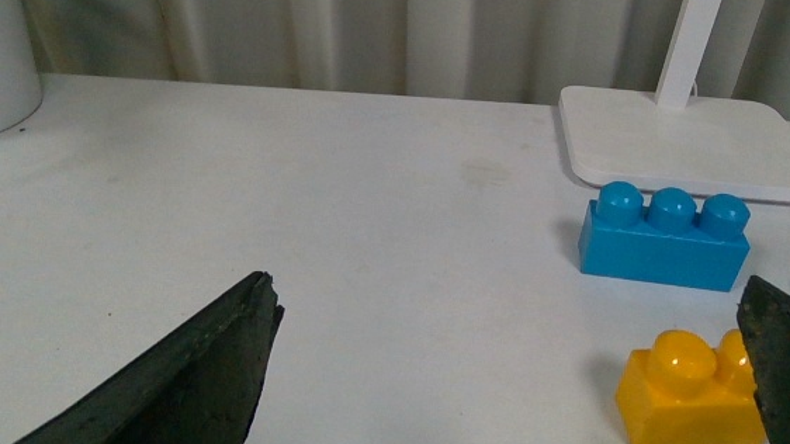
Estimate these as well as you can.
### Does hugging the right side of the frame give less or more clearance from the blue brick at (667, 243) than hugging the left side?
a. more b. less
b

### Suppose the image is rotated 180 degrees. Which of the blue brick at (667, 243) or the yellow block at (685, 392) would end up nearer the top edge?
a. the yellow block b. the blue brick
a

